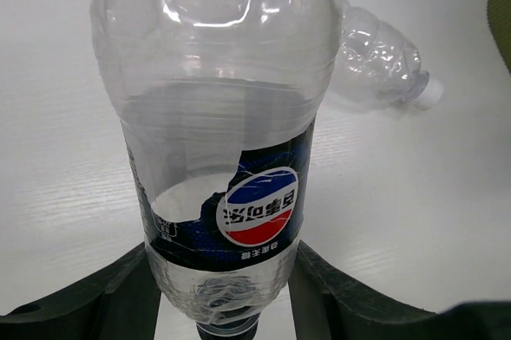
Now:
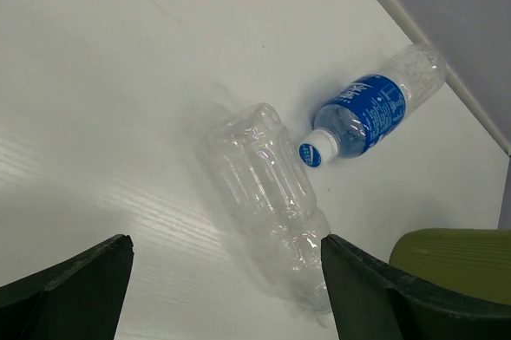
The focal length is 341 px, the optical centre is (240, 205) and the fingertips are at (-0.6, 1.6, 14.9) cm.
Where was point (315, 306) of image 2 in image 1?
[404, 94]
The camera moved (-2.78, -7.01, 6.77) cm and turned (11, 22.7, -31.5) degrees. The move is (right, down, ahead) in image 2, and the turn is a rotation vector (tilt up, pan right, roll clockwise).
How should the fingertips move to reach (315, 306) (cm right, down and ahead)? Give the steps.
Match in image 1: (404, 94)
Lens distortion: small
With the camera's turn undone = (404, 94) rotated by (-11, -22.7, 31.5) degrees = (273, 223)
Parallax in y = 223 − 306 = -83 px
Pixels from centre = 223 − 205 = 18 px
Depth = (focal length × move down − pixels from centre × move ahead) / parallax = (341 × (-7.01) − 18 × 6.77) / (-83) = (-2390.41 − 121.86) / (-83) = -2512.27 / (-83) = 30.3 cm
Right of the camera = (x − centre x) × depth / focal length = (315 − 240) × 30.3 / 341 = 6.7 cm
Down from the camera = (y − centre y) × depth / focal length = (306 − 205) × 30.3 / 341 = 9.0 cm
From the fingertips = (right, down, depth) − fingertips = (6.7, 9.0, 30.3) − (-0.6, 1.6, 14.9) = (7.3, 7.4, 15.4) cm
Between the fingers? no
